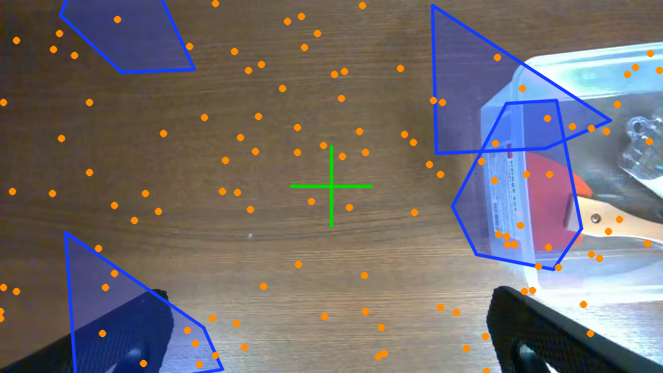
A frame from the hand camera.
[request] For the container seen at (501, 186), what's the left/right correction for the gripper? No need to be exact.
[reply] 0.15 m to the right
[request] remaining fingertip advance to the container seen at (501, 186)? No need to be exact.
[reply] 0.19 m
